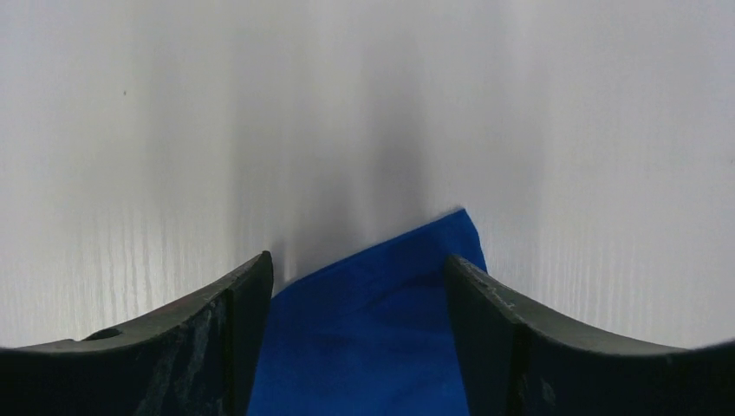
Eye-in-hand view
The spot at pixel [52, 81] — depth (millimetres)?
138 mm.
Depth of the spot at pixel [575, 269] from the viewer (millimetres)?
156 mm.
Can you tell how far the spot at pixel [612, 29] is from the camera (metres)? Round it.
0.15 m.
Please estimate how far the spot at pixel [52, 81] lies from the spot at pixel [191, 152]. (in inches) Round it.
2 in.
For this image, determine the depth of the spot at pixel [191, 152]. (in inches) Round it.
6 in.
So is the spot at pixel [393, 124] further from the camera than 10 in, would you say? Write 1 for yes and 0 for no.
0
